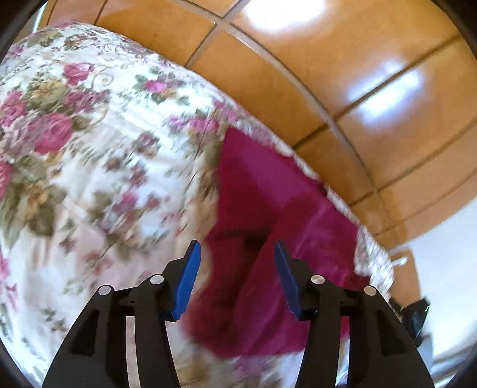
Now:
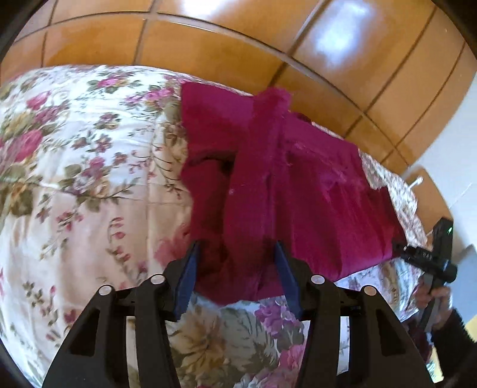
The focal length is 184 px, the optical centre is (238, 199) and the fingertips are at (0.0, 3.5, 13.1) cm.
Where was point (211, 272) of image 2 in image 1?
[216, 329]
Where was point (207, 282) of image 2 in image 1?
[210, 336]
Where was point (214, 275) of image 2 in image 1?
[218, 333]
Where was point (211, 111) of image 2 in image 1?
[249, 172]
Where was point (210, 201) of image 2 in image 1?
[229, 281]
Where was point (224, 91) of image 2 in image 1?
[266, 150]
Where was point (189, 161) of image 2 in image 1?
[217, 230]
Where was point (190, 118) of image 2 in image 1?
[228, 174]
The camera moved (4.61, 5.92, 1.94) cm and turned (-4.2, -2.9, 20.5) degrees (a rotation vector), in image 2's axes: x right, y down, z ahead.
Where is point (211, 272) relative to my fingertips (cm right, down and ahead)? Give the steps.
Same point in image 1: (216, 329)
Lens distortion: too large to triangulate
Estimated depth ≈ 11.4 cm
Right of the camera ≈ -1.8 cm
Down from the camera ≈ 4.8 cm
From the fingertips = (right, down, depth) - fingertips = (-1.8, 4.8, 11.4) - (0.0, 3.5, 13.1) = (-1.8, 1.3, -1.7) cm
Is that point where the fingertips would close? yes
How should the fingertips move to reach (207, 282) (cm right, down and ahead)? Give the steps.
Same point in image 1: (210, 336)
Lens distortion: too large to triangulate
Estimated depth ≈ 11.1 cm
Right of the camera ≈ -2.1 cm
Down from the camera ≈ 5.4 cm
From the fingertips = (right, down, depth) - fingertips = (-2.1, 5.4, 11.1) - (0.0, 3.5, 13.1) = (-2.1, 1.9, -2.0) cm
Is that point where the fingertips would close? maybe
